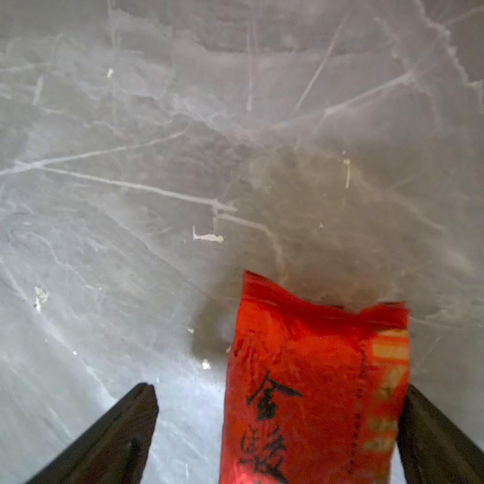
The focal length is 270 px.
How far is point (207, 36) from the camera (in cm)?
9.8
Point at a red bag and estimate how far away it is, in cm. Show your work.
Position in the image: (318, 361)
Endpoints: (227, 376), (401, 409)
Span in pixels = √((401 - 227)² + (409 - 376)²) = 177 px
Physical span ≈ 5.4 cm
Depth = focal length × physical span / span in pixels = 270 × 5.4 / 177 = 8.2 cm
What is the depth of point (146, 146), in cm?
10.7
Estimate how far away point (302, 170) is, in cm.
9.8
